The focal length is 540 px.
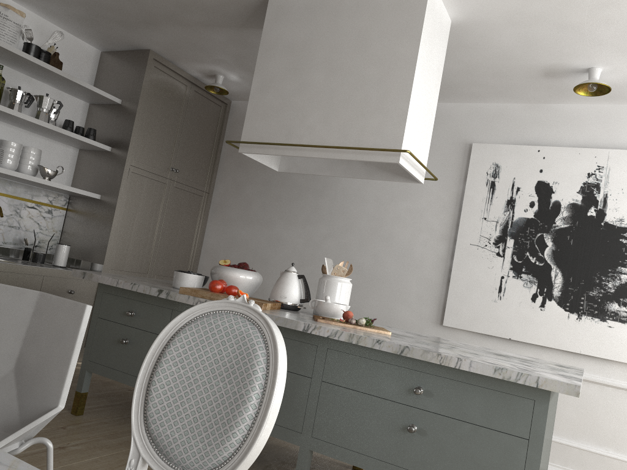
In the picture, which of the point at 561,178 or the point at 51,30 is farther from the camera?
the point at 51,30

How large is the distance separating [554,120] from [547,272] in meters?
1.04

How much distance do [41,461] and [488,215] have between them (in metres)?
2.98

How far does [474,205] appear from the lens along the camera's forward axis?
3.81m

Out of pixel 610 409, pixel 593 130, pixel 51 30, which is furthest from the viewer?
pixel 51 30

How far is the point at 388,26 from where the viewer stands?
259cm

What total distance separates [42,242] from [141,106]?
49.8 inches

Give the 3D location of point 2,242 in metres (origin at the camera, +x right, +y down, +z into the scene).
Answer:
(-2.18, 0.05, 3.81)

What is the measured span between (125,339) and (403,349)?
144cm

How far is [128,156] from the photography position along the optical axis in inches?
159

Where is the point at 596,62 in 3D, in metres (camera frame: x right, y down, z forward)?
(1.58, -0.97, 3.03)

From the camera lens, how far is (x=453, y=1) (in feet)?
8.84

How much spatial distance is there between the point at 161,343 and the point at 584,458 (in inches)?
121

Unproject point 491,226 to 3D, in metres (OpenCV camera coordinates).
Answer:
(1.23, -0.06, 3.74)

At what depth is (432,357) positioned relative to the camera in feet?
6.21

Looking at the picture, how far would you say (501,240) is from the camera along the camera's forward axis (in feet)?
12.1

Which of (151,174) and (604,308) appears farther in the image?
(151,174)

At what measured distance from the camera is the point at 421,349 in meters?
1.91

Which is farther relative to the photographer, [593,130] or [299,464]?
[593,130]

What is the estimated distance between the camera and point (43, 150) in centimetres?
401

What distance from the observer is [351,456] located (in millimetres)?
2062

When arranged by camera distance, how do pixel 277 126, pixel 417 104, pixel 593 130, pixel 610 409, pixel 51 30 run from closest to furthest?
pixel 417 104 < pixel 277 126 < pixel 610 409 < pixel 593 130 < pixel 51 30

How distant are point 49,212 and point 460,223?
120 inches
